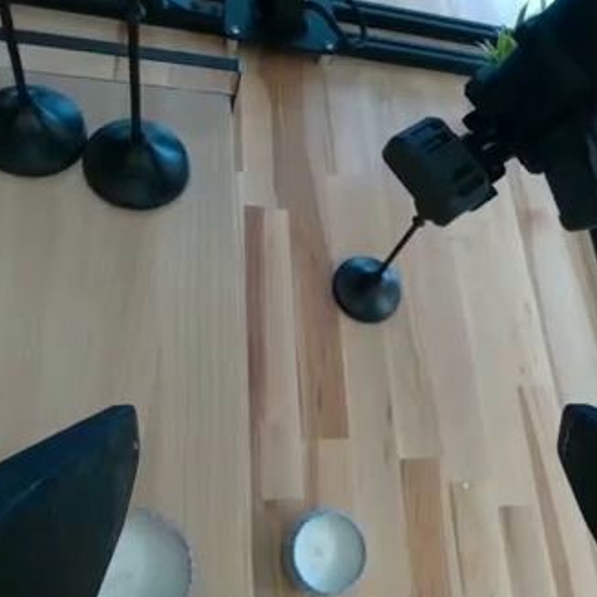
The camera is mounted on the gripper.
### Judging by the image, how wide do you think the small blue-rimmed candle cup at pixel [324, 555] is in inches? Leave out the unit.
2.5

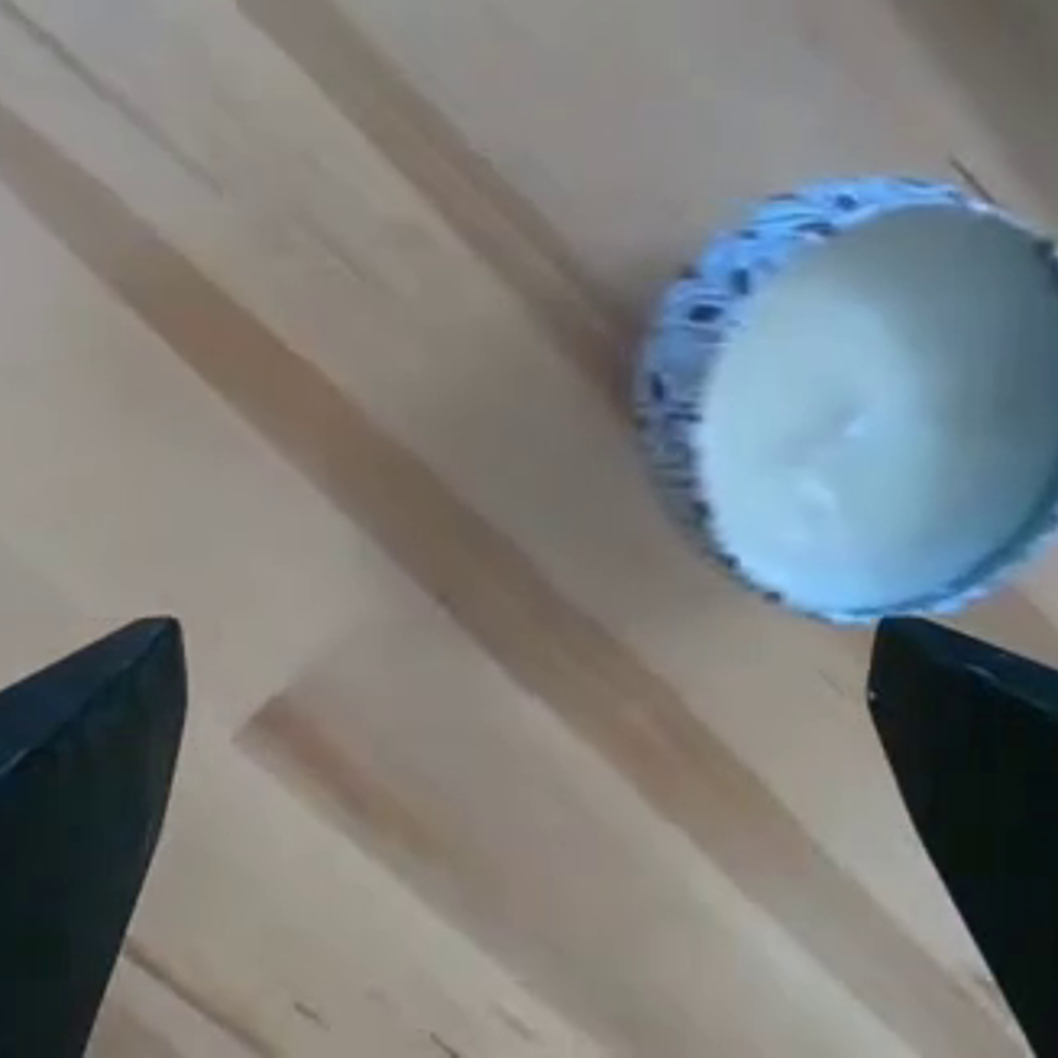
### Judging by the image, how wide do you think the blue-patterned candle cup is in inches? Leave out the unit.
2.3

